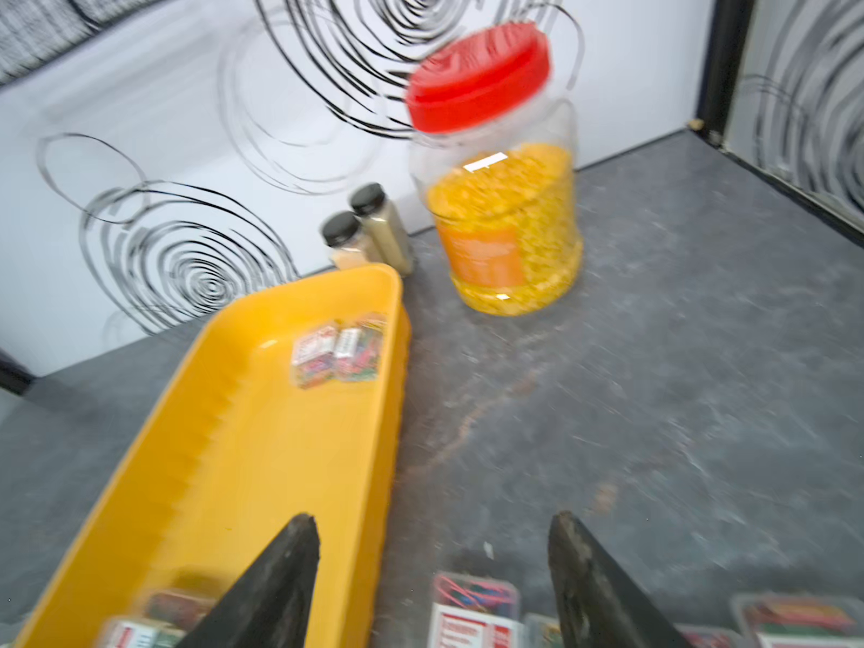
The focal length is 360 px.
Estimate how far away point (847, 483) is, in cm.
20.7
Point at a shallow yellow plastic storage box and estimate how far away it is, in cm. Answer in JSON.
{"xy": [250, 451], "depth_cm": 36.8}
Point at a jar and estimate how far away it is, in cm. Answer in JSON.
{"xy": [495, 133], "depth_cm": 25.4}
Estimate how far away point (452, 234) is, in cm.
31.3
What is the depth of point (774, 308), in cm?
28.2
